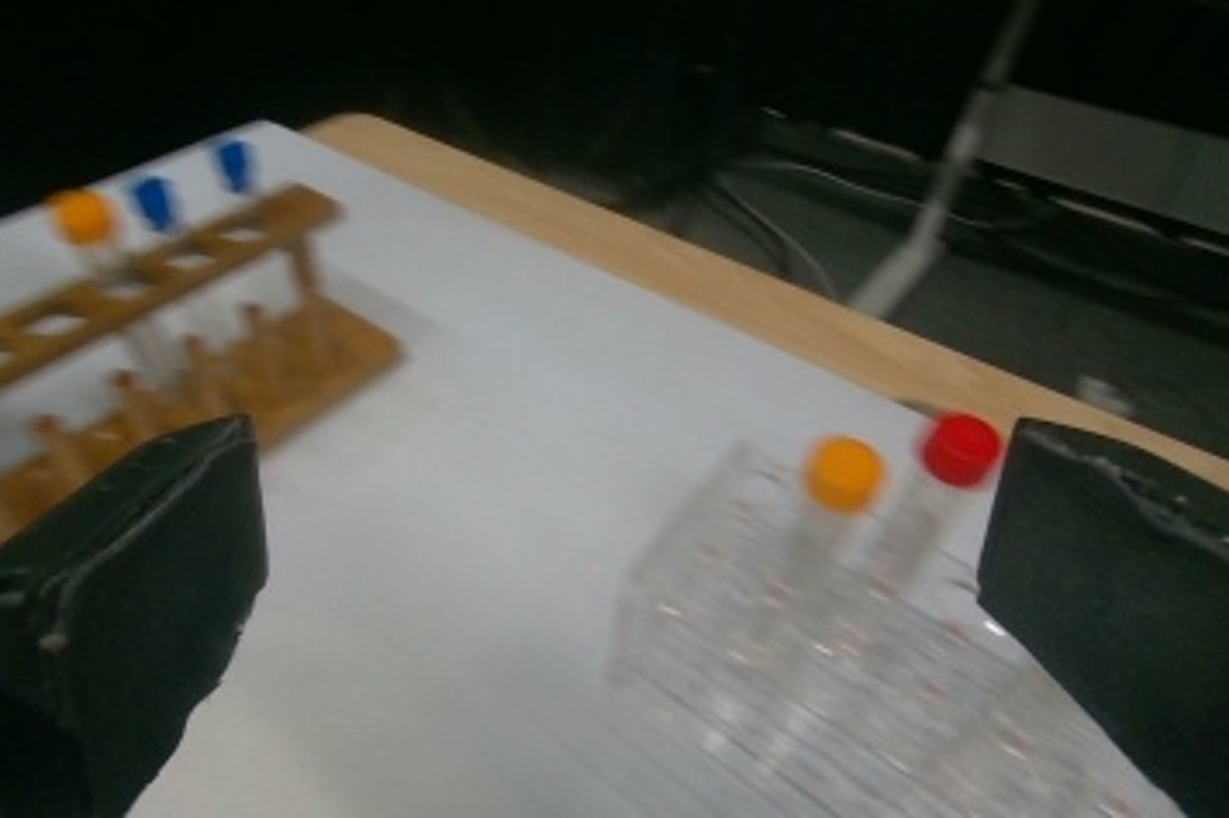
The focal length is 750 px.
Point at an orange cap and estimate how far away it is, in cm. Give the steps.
Pixel: (844, 471)
Edges: (809, 457), (874, 489)
Span in the image = sqrt((874 - 809)^2 + (489 - 457)^2) = 72 px
True span: about 1.9 cm
Distance = focal length * true span / span in the image = 750 * 1.9 / 72 = 19.8 cm
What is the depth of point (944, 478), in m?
0.21
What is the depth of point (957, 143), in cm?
146.9
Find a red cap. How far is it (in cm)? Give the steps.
Pixel: (957, 446)
Edges: (961, 415), (961, 484)
Span in the image = 484 - 415 = 69 px
True span: about 2.0 cm
Distance = focal length * true span / span in the image = 750 * 2.0 / 69 = 21.7 cm
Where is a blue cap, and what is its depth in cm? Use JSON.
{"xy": [233, 153], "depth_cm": 32.5}
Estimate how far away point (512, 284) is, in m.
0.47
